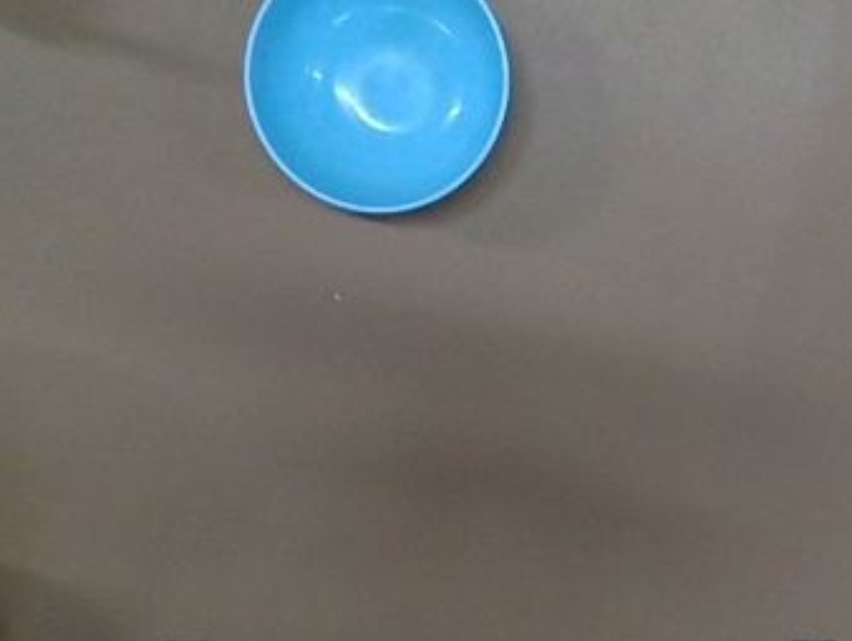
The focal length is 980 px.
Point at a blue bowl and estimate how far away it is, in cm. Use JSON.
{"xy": [376, 61], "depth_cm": 52.4}
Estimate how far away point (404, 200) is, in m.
0.517
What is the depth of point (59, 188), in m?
0.553
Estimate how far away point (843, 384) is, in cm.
56.1
